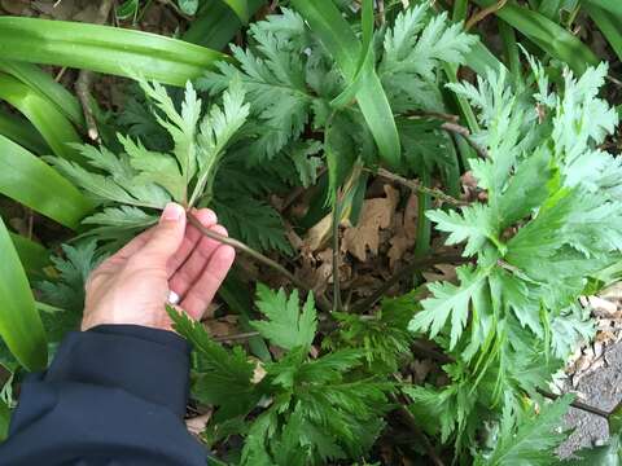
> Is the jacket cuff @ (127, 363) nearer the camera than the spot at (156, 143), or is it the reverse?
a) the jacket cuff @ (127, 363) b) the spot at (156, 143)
a)
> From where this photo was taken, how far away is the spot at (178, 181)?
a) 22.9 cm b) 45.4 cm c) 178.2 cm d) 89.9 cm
d)
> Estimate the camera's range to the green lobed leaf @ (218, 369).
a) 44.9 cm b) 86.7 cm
b)
